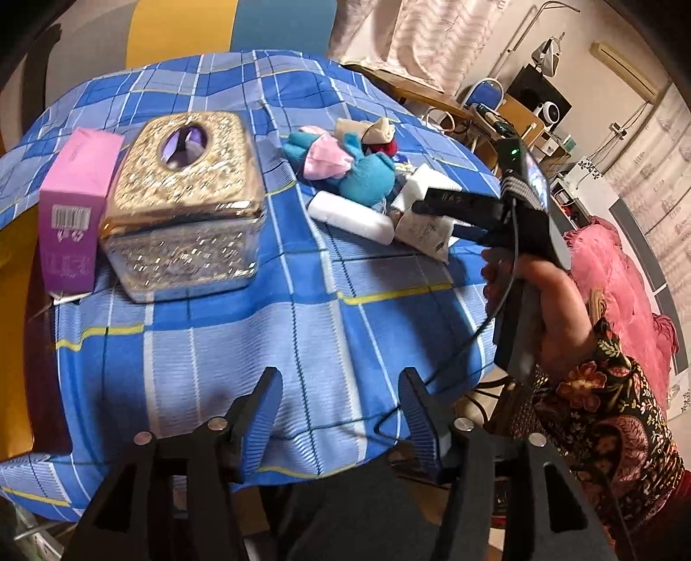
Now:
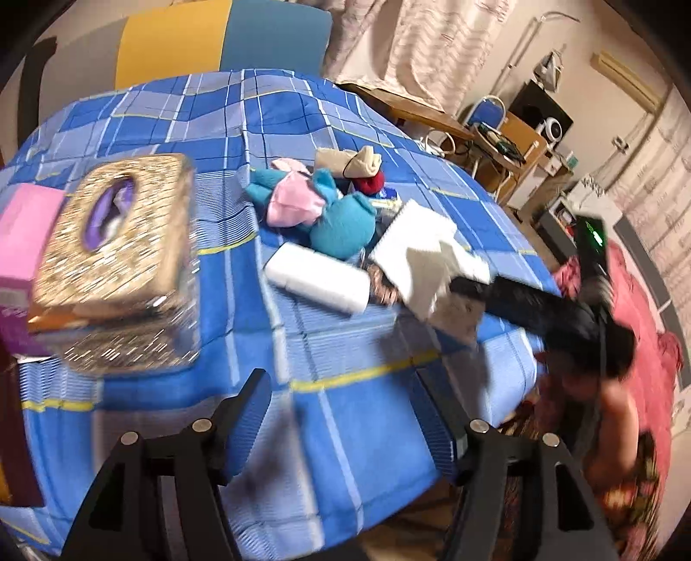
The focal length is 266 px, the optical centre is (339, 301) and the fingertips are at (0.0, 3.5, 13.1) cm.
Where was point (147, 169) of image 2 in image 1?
[210, 120]
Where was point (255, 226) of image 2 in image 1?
[293, 177]
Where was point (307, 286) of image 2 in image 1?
[347, 220]
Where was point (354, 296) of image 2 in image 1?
[384, 231]
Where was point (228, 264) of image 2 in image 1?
[271, 207]
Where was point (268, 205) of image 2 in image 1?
[304, 160]
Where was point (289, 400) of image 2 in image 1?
[336, 308]
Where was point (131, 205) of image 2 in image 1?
[208, 141]
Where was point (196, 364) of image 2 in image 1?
[252, 282]
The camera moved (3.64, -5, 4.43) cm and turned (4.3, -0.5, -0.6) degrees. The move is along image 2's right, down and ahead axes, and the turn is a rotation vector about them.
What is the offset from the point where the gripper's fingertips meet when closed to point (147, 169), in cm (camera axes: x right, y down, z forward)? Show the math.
In image 1: (210, 120)
Lens distortion: too large to triangulate
Estimated depth ≈ 14.8 cm
Right of the camera ≈ -15.0 cm
Down from the camera ≈ -10.3 cm
Offset = (right, down, depth) − fingertips = (-15.0, -10.3, 14.8) − (0.0, 3.5, 13.1) = (-15.0, -13.8, 1.7) cm
If I closed now, would that point be between the fingertips? no
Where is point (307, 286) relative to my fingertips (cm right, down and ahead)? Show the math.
In image 1: (347, 220)
Lens distortion: small
With the camera's turn undone = (347, 220) rotated by (-4.3, 0.5, 0.6) degrees = (350, 241)
Parallax in y = 241 − 286 = -45 px
Pixels from centre = 241 − 301 = -60 px
Depth = (focal length × move down − pixels from centre × move ahead) ÷ parallax = (266 × (-5) − (-60) × 4.43) ÷ (-45) = (-1330 − (-265.8)) ÷ (-45) = -1064.2 ÷ (-45) = 23.6 cm
Right of the camera = (x − centre x) × depth ÷ focal length = (307 − 339) × 23.6 ÷ 266 = -2.8 cm
Down from the camera = (y − centre y) × depth ÷ focal length = (286 − 301) × 23.6 ÷ 266 = -1.3 cm
Offset = (right, down, depth) − fingertips = (-2.8, -1.3, 23.6) − (0.0, 3.5, 13.1) = (-2.8, -4.8, 10.5) cm
If I closed now, would that point be between the fingertips? no
